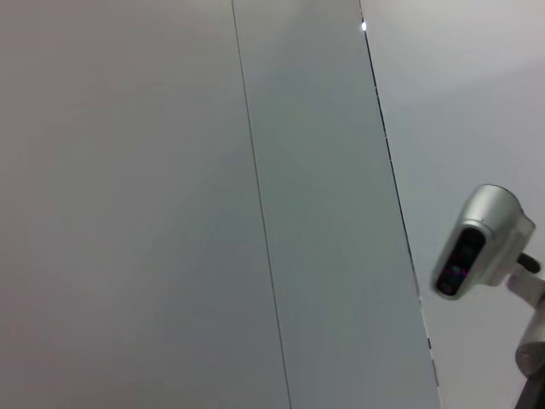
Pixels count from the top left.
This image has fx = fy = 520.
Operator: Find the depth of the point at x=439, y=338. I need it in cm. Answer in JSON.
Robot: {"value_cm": 87.7}
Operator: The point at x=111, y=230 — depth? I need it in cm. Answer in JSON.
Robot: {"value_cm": 46.0}
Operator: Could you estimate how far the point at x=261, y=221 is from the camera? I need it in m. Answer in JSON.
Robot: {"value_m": 0.622}
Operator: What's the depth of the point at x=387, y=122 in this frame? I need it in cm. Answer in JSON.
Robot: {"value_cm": 95.7}
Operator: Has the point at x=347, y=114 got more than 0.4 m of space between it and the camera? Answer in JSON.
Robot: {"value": true}
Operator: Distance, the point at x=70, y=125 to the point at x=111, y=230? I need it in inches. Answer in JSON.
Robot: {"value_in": 3.9}
